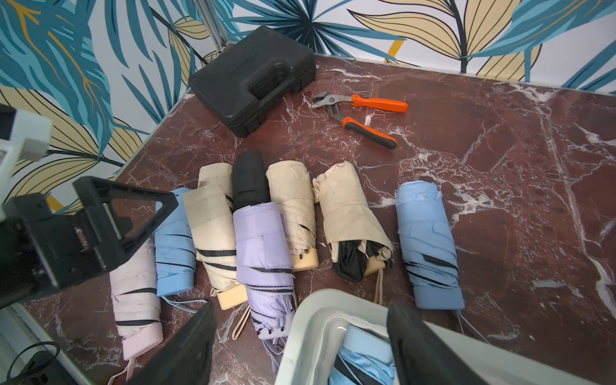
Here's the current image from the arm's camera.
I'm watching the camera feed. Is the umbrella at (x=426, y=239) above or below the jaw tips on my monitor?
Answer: above
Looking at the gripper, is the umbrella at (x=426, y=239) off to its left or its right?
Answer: right
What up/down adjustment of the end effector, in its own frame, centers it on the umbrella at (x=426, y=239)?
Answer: down: 9.2 centimeters
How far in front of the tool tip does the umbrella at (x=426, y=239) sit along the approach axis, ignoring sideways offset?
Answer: 16.3 centimeters
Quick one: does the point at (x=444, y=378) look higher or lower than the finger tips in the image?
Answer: lower
